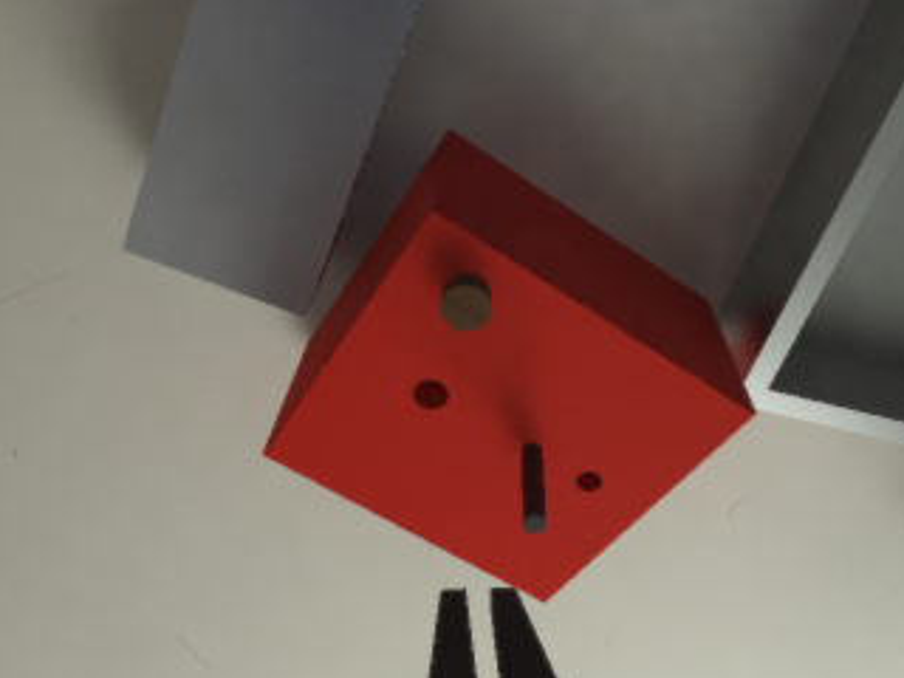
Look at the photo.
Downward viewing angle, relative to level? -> 59°.
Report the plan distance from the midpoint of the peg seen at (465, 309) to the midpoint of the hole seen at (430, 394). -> 2.8 cm.
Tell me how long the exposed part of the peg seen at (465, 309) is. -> 0.6 cm.
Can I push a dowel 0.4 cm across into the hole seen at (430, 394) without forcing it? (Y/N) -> Y.
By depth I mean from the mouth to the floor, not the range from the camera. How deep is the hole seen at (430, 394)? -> 1.0 cm.
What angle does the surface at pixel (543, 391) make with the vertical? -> 90°.
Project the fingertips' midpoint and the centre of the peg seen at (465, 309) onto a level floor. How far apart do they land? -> 4.2 cm.
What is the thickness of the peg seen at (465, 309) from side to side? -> 1.1 cm.
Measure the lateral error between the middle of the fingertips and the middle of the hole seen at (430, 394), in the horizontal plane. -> 2.0 cm.
